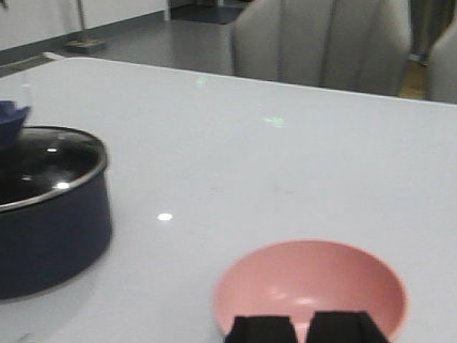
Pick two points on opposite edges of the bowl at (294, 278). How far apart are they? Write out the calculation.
Real size ~ 13.4 cm
Opposite edges: (214, 302), (401, 284)
Size in the image = sqrt((401 - 214)**2 + (302 - 284)**2) = 188 px
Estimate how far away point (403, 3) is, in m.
1.280
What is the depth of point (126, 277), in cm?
47.1
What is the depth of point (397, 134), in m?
0.778
